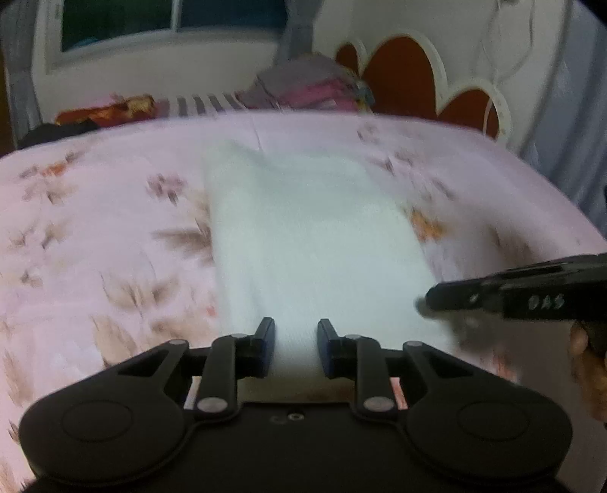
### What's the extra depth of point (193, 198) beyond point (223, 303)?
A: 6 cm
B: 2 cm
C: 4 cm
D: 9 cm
D

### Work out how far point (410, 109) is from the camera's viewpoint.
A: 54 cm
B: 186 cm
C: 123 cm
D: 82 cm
C

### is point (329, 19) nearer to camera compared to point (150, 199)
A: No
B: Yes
A

